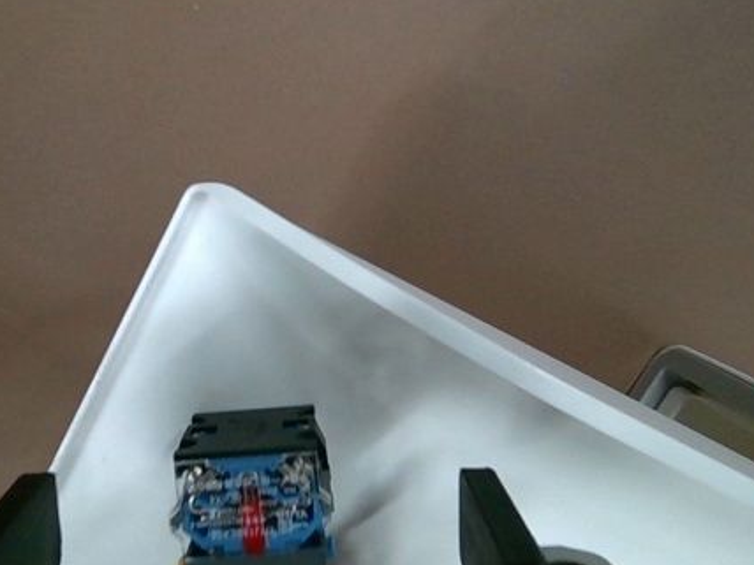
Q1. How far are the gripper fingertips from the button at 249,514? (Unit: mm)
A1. 12 mm

